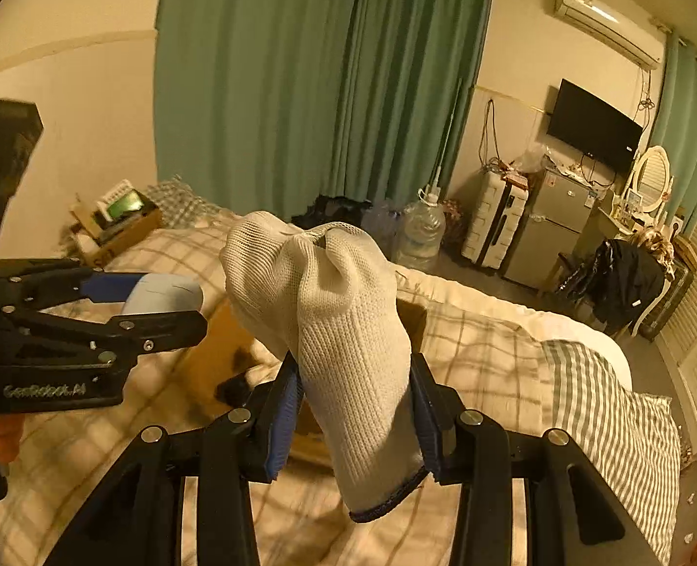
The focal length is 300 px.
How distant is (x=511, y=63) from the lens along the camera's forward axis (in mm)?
1395

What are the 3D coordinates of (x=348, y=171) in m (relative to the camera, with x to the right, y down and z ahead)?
(0.001, -0.888, 2.300)

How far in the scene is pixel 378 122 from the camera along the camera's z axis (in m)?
2.019

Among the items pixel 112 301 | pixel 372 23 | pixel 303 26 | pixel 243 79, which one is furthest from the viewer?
pixel 372 23

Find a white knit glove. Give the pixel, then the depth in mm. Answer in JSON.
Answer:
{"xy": [336, 325], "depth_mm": 96}

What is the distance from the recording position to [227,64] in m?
0.879

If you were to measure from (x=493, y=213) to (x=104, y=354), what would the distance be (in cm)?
187.8

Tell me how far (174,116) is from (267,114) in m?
0.607

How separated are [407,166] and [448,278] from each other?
3.021 ft

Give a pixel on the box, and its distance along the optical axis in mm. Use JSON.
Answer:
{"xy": [219, 344], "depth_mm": 319}

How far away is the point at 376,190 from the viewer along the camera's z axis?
2.296 metres

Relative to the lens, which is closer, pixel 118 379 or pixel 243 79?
pixel 118 379

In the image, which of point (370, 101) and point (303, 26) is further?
point (370, 101)

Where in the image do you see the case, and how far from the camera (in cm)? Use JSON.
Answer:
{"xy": [165, 293], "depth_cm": 14.6}

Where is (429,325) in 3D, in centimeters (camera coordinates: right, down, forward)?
(12.5, 6.7, 45.4)

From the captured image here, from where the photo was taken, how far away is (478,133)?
1.773 metres

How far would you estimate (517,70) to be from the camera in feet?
4.602

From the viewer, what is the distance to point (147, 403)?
0.268 m

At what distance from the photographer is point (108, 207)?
47.9 cm

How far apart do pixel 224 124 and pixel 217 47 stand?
34.1 centimetres
